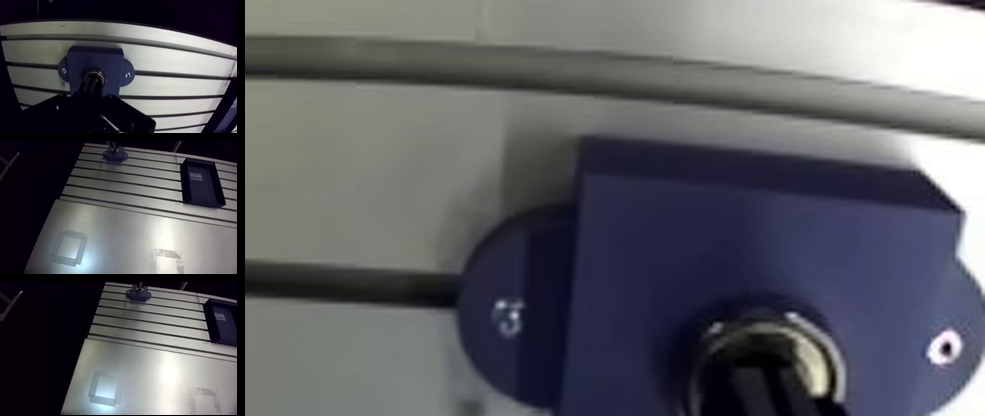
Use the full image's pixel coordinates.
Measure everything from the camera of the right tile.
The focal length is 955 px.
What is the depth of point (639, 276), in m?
0.177
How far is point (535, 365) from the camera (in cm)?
20.0
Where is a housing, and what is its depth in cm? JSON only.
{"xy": [644, 260], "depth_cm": 17.6}
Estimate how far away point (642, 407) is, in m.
0.190
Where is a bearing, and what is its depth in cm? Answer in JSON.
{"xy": [773, 318], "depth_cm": 17.7}
